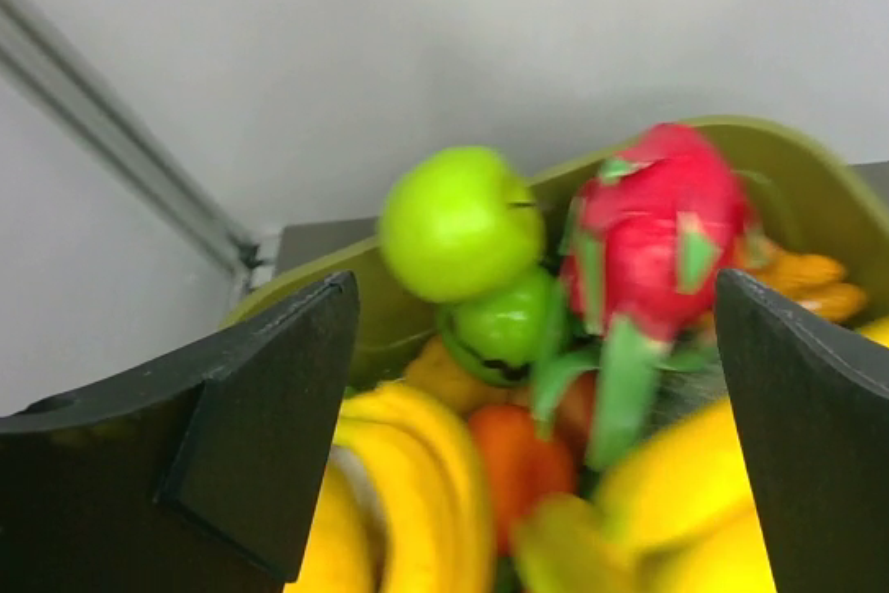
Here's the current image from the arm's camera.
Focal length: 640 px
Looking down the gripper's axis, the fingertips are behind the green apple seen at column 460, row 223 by 0.117 metres.
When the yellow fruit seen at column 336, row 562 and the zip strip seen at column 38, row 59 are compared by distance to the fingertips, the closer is the yellow fruit.
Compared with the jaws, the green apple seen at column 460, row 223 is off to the left.
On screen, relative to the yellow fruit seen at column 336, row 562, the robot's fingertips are higher.
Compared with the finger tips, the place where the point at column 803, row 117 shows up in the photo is higher.
